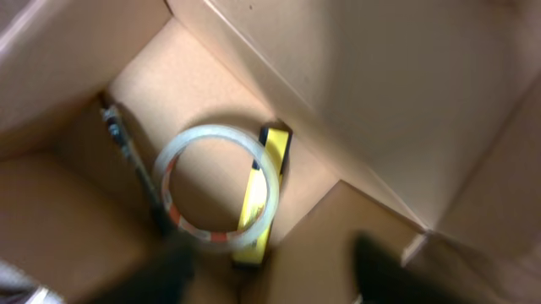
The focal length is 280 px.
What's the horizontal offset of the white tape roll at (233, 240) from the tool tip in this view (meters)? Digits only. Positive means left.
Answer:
0.026
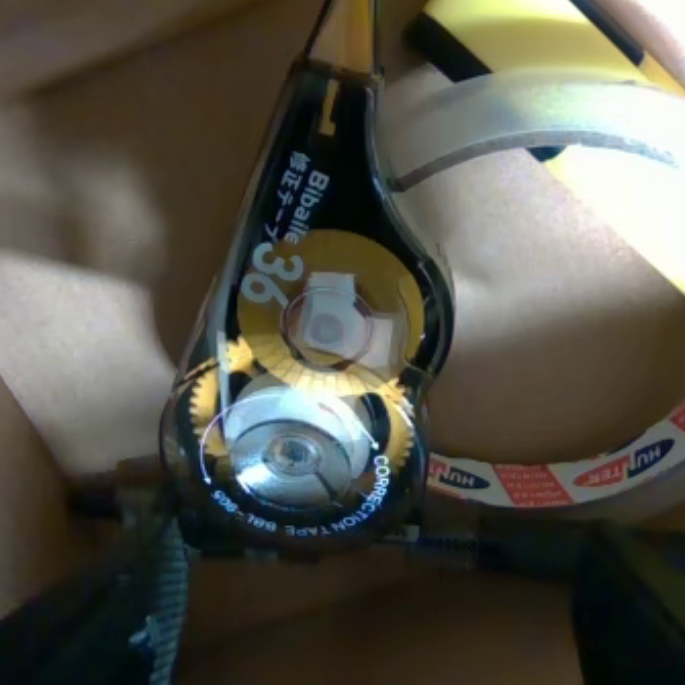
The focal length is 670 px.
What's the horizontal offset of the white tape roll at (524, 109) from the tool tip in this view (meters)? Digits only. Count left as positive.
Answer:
-0.024
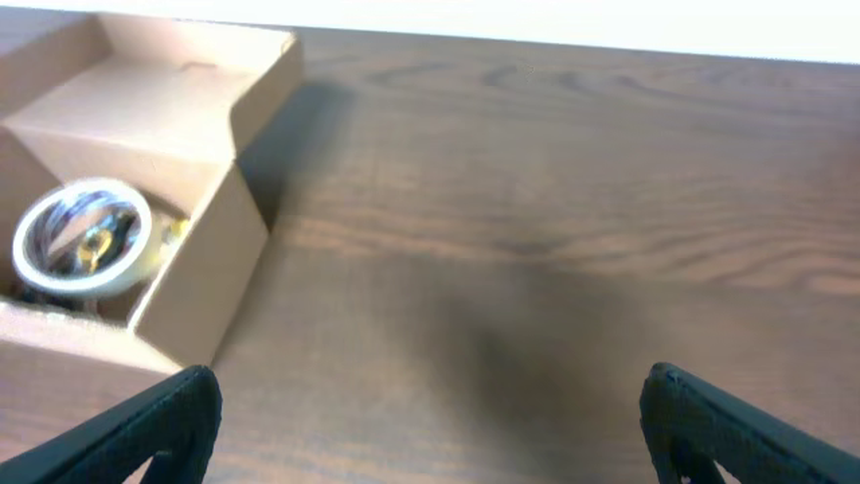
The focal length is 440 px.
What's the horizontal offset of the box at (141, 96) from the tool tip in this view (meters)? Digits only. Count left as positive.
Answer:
0.238
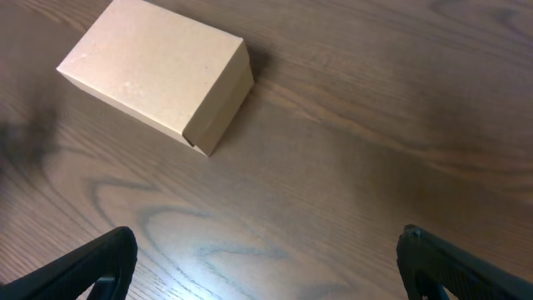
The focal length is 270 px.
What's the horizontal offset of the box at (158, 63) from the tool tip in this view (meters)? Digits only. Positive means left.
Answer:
0.125
